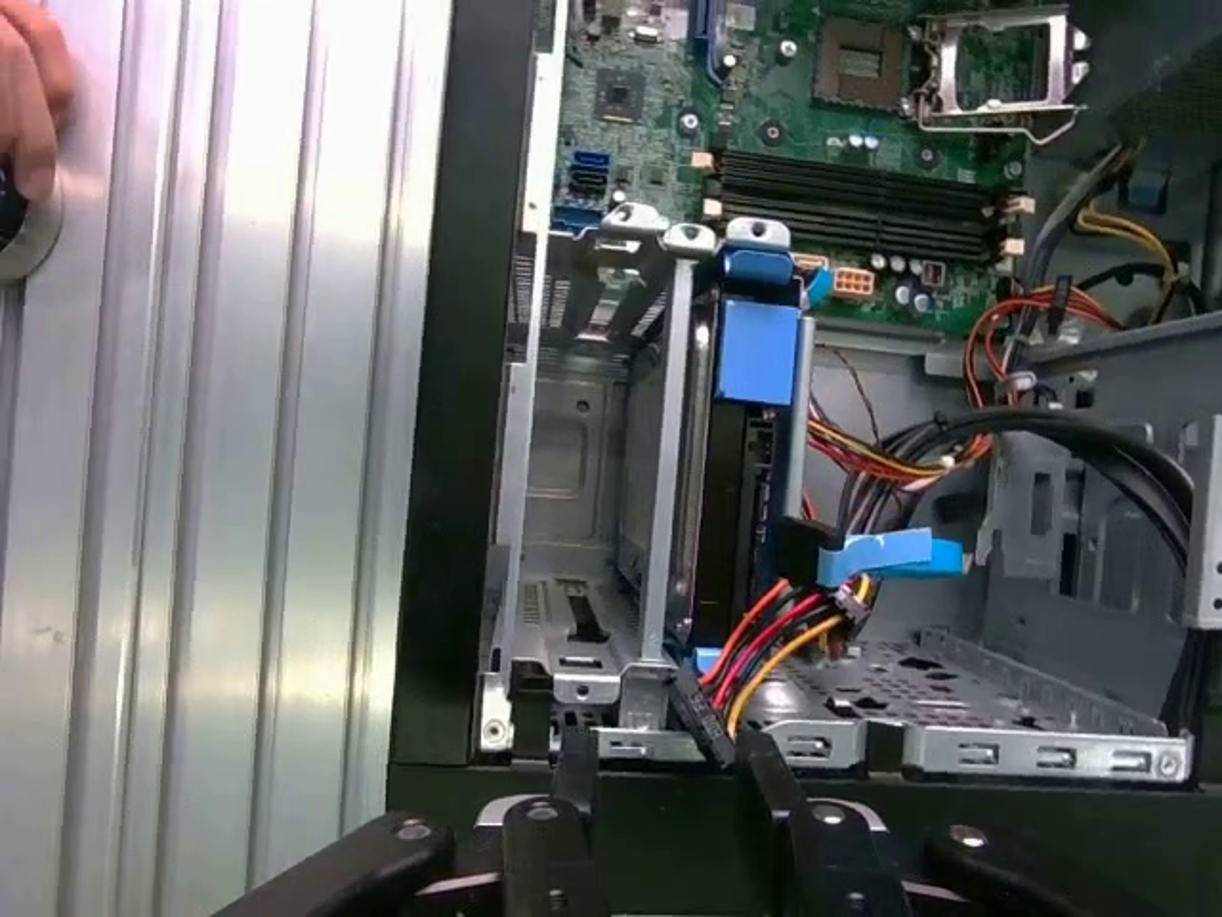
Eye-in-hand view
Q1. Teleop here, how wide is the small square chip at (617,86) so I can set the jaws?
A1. 21 mm

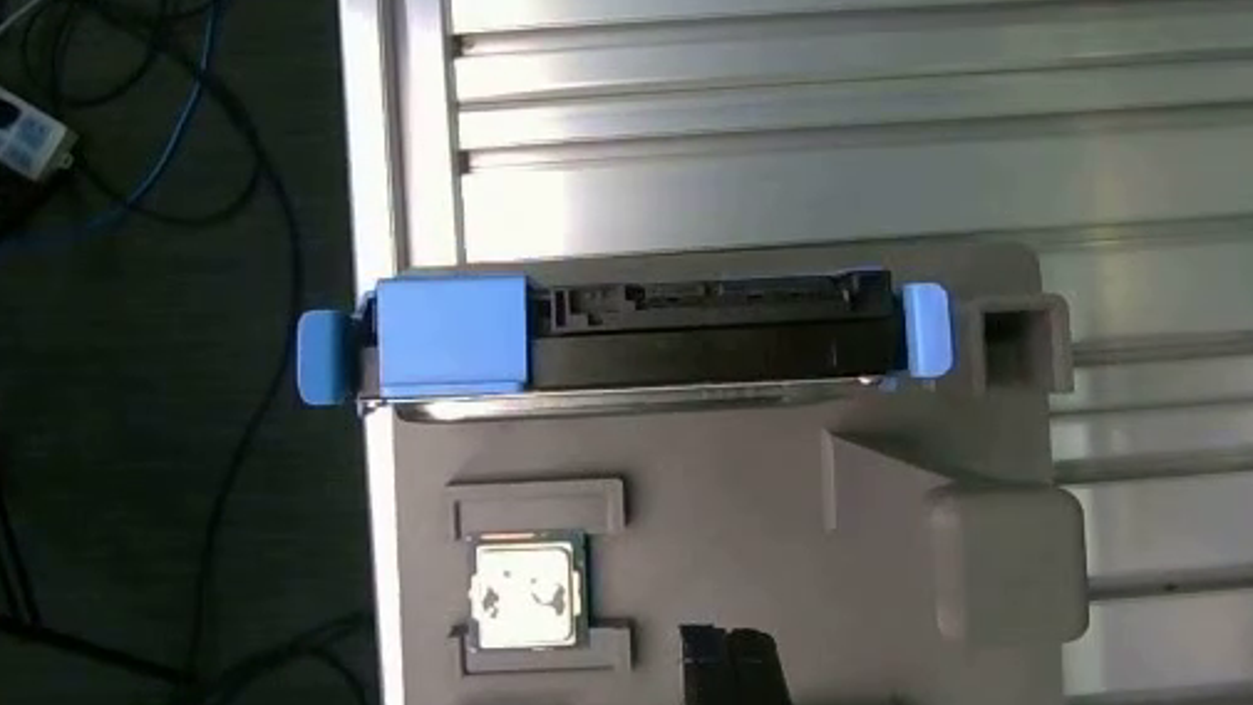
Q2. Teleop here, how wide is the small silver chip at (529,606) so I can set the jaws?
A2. 35 mm

